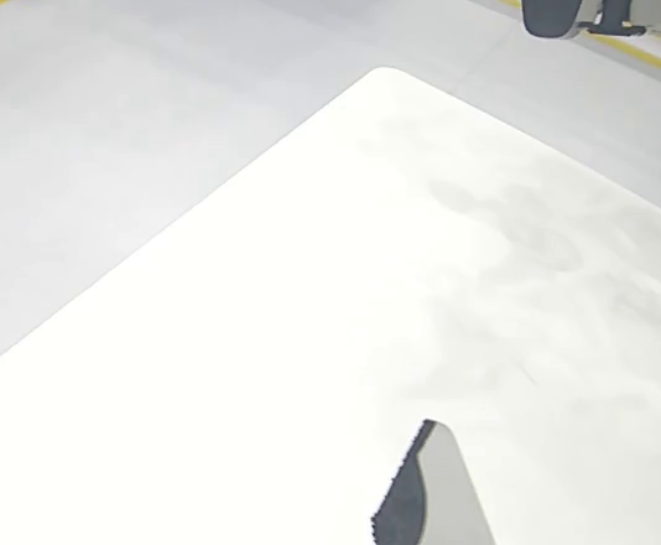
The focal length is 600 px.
Give me the range from the camera to point (509, 323). Answer in meters.
=> 0.558 metres, roughly.
What's nearer the camera in this picture, point (79, 255) or point (654, 110)?
=> Point (79, 255).
Would you say point (511, 297) or point (192, 89) is farther from the camera?
=> That would be point (192, 89).
Estimate the real-world distance between point (509, 323) and point (511, 297). Answer in meters.
=> Around 0.033 metres.
